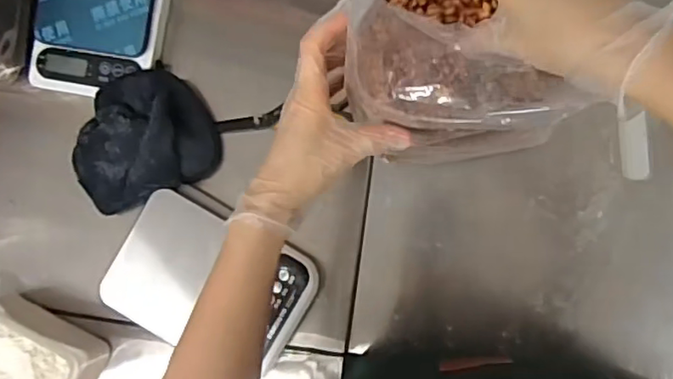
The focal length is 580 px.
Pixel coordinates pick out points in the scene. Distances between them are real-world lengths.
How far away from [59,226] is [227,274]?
386 mm

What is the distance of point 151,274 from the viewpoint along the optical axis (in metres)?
0.62

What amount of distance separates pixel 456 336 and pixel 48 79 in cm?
52.6

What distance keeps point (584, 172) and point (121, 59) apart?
0.51 metres

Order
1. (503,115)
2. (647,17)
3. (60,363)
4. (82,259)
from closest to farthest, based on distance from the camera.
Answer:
(647,17) < (503,115) < (60,363) < (82,259)

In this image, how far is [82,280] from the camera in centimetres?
71.1

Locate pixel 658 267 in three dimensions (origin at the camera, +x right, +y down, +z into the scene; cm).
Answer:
(34.0, 8.2, 58.0)

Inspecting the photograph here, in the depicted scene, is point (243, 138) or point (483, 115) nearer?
point (483, 115)

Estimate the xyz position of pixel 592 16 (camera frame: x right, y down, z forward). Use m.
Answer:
(0.139, -0.093, 0.298)

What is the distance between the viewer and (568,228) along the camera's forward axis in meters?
0.59

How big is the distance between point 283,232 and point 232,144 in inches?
9.69

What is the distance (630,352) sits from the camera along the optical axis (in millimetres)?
584

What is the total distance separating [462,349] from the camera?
60.8cm

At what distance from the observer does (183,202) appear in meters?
0.63

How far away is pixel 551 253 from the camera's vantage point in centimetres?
59.6

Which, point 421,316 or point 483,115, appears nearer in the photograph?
point 483,115

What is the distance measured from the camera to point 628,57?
287 mm

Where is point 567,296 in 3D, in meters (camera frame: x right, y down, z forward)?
(0.247, 0.114, 0.594)

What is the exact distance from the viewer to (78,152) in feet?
2.09

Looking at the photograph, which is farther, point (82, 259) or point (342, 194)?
point (82, 259)

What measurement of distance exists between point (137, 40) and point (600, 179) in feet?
1.69

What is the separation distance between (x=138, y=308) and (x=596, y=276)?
1.578ft

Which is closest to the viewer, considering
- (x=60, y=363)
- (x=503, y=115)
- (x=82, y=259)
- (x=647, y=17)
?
(x=647, y=17)
